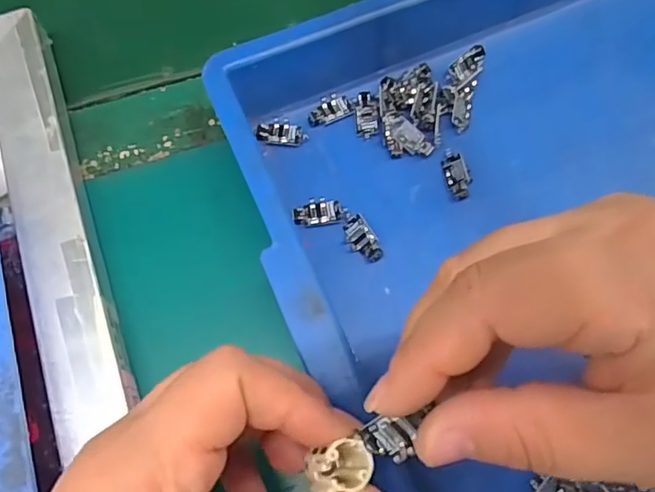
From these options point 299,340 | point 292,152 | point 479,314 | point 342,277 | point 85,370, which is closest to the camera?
point 479,314

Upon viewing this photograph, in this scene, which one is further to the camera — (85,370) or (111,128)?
(111,128)

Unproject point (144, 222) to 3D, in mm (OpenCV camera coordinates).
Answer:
(-91, -12, 286)

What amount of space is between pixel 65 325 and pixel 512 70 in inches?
10.05

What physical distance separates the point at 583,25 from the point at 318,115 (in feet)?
0.52

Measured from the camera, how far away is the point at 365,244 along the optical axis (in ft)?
0.89

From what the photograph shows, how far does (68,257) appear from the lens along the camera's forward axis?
0.842 feet

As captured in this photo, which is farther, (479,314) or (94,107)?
(94,107)

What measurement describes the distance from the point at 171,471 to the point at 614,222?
0.12 meters

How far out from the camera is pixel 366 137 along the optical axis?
295mm

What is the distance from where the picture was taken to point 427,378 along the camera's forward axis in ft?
0.46

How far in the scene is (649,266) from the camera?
0.392ft

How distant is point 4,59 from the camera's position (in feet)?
0.98

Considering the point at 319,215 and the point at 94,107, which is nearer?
the point at 319,215

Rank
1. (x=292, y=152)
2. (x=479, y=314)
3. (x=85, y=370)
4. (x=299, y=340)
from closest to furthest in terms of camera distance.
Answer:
(x=479, y=314) → (x=299, y=340) → (x=85, y=370) → (x=292, y=152)

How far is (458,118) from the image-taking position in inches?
11.61

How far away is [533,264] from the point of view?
13.1 cm

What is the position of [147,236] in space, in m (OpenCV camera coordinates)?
(-0.089, -0.005, 0.282)

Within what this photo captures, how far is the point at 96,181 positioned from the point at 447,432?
22.8cm

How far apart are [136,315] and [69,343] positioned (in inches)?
1.26

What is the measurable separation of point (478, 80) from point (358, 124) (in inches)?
2.71

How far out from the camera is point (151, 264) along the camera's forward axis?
0.28 m

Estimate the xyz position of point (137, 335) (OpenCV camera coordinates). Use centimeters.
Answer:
(-8.7, 4.1, 26.3)
